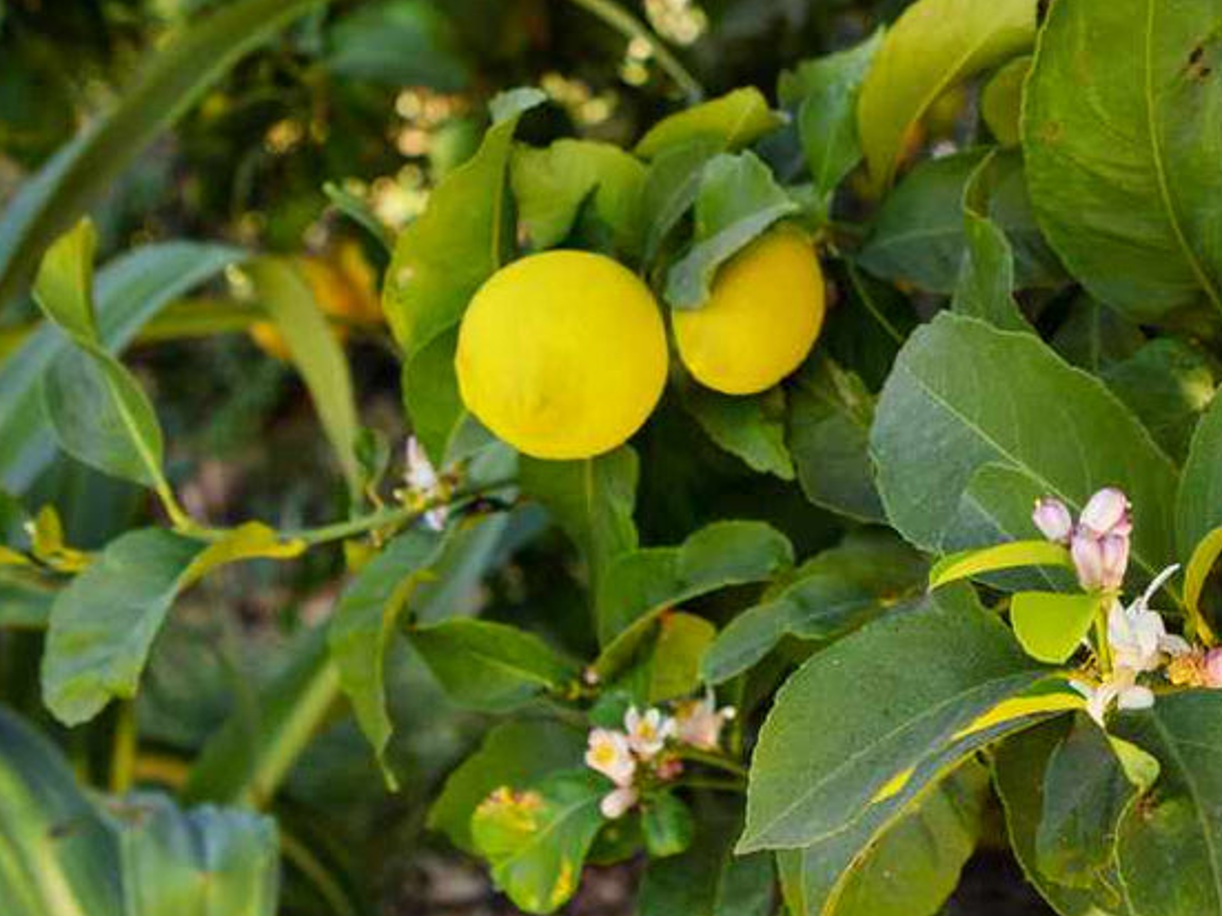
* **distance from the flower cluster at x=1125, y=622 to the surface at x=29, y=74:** 112 cm
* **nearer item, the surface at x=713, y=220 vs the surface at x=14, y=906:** the surface at x=713, y=220
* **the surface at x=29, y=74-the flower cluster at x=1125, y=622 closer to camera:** the flower cluster at x=1125, y=622
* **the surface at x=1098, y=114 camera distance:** 70 cm
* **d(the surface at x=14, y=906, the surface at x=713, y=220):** 62 cm
